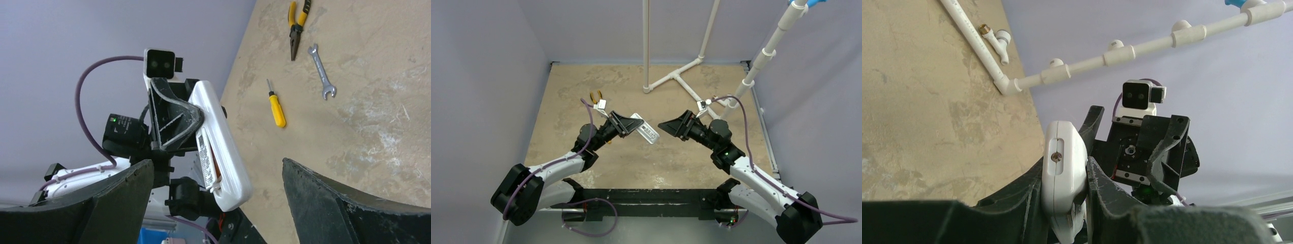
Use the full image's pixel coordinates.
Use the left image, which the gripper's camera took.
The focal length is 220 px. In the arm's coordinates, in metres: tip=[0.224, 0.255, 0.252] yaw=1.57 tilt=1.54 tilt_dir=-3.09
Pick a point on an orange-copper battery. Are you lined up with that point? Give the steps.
Orange-copper battery: pixel (214, 161)
Where the gripper would land if it went straight down: (410, 214)
Error right in the picture ≈ -0.041 m
Error up in the picture ≈ 0.028 m
Picture right, in the arm's axes = (cos(yaw), sin(yaw)) = (cos(1.57), sin(1.57)) = (0.001, 1.000)
Picture up, in the arm's axes = (-sin(yaw), cos(yaw)) = (-1.000, 0.001)
Move = error right × picture right + error up × picture up = -0.041 × (0.001, 1.000) + 0.028 × (-1.000, 0.001) = (-0.028, -0.041) m
New position = tip + move = (0.224, 0.255) + (-0.028, -0.041) = (0.196, 0.214) m
Length of the move = √((-0.028)² + (-0.041)²) = 0.050 m
Lined up (within 0.02 m)? 0.050 ≥ 0.02, so no
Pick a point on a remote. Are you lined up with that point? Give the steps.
Remote: pixel (226, 148)
Where the gripper would land if it went straight down: (410, 214)
Error right in the picture ≈ -0.025 m
Error up in the picture ≈ 0.034 m
Picture right, in the arm's axes = (cos(yaw), sin(yaw)) = (cos(1.57), sin(1.57)) = (0.001, 1.000)
Picture up, in the arm's axes = (-sin(yaw), cos(yaw)) = (-1.000, 0.001)
Move = error right × picture right + error up × picture up = -0.025 × (0.001, 1.000) + 0.034 × (-1.000, 0.001) = (-0.034, -0.025) m
New position = tip + move = (0.224, 0.255) + (-0.034, -0.025) = (0.190, 0.230) m
Length of the move = √((-0.034)² + (-0.025)²) = 0.042 m
Lined up (within 0.02 m)? 0.042 ≥ 0.02, so no
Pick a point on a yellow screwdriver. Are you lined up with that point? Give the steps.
Yellow screwdriver: pixel (276, 109)
Where the gripper would land if it went straight down: (410, 214)
Error right in the picture ≈ -0.123 m
Error up in the picture ≈ 0.247 m
Picture right, in the arm's axes = (cos(yaw), sin(yaw)) = (cos(1.57), sin(1.57)) = (0.001, 1.000)
Picture up, in the arm's axes = (-sin(yaw), cos(yaw)) = (-1.000, 0.001)
Move = error right × picture right + error up × picture up = -0.123 × (0.001, 1.000) + 0.247 × (-1.000, 0.001) = (-0.247, -0.123) m
New position = tip + move = (0.224, 0.255) + (-0.247, -0.123) = (-0.023, 0.132) m
Length of the move = √((-0.247)² + (-0.123)²) = 0.276 m
Lined up (within 0.02 m)? 0.276 ≥ 0.02, so no
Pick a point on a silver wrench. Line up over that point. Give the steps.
Silver wrench: pixel (322, 71)
Where the gripper would land if it went straight down: (410, 214)
Error right in the picture ≈ -0.011 m
Error up in the picture ≈ 0.251 m
Picture right, in the arm's axes = (cos(yaw), sin(yaw)) = (cos(1.57), sin(1.57)) = (0.001, 1.000)
Picture up, in the arm's axes = (-sin(yaw), cos(yaw)) = (-1.000, 0.001)
Move = error right × picture right + error up × picture up = -0.011 × (0.001, 1.000) + 0.251 × (-1.000, 0.001) = (-0.251, -0.011) m
New position = tip + move = (0.224, 0.255) + (-0.251, -0.011) = (-0.027, 0.244) m
Length of the move = √((-0.251)² + (-0.011)²) = 0.251 m
Lined up before the move (within 0.02 m)? 0.251 ≥ 0.02, so no
